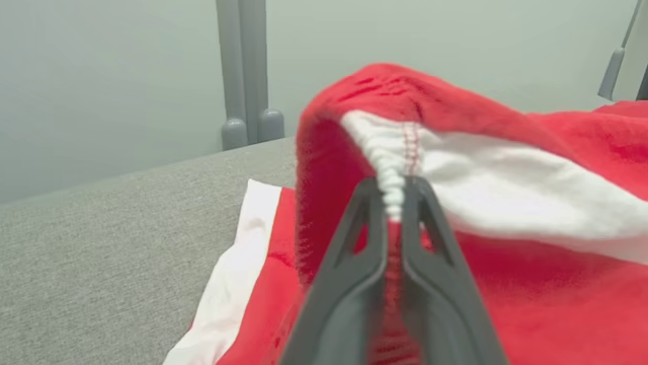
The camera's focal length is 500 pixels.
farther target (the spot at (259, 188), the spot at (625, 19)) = The spot at (625, 19).
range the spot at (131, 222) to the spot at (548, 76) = 1033 millimetres.
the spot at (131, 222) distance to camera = 393 millimetres.
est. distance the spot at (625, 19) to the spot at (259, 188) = 1178 millimetres.
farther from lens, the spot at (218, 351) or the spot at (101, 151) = The spot at (101, 151).
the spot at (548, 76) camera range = 1118 millimetres.
